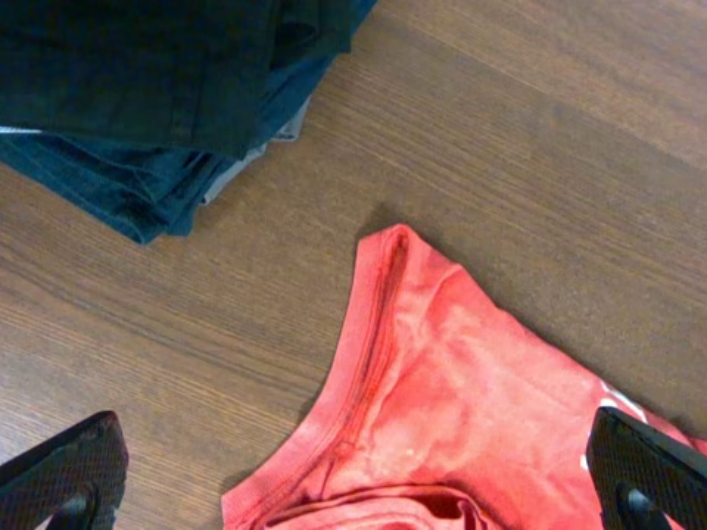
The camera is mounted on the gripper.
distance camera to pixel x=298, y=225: 313 mm.
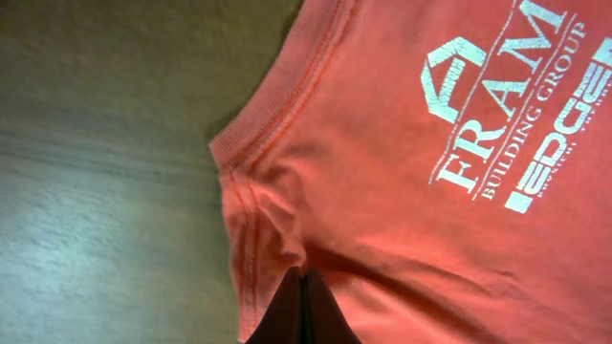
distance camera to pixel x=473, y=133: 171 mm.
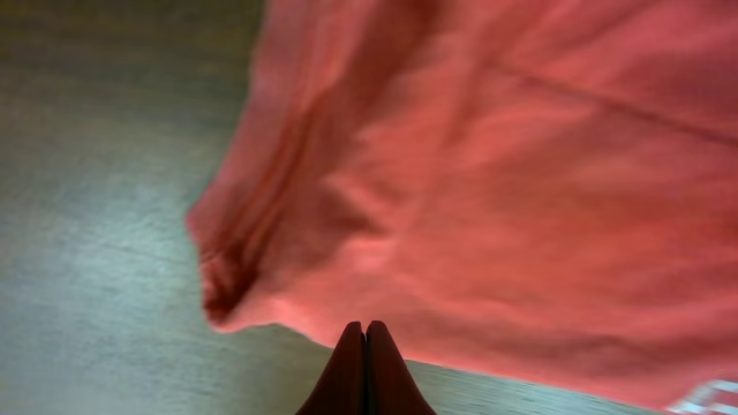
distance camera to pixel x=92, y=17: 123 mm.
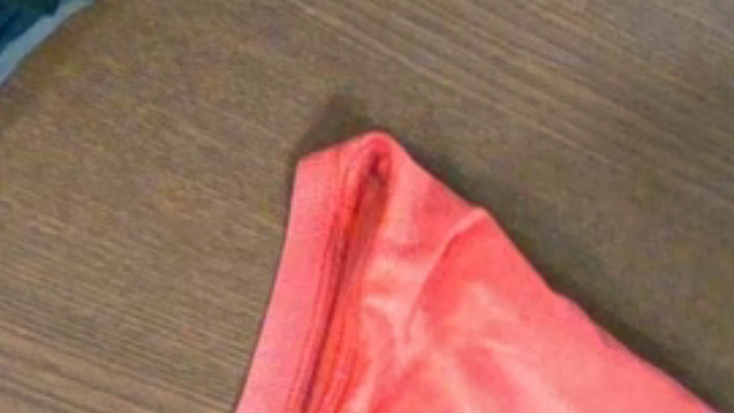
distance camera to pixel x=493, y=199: 335 mm.
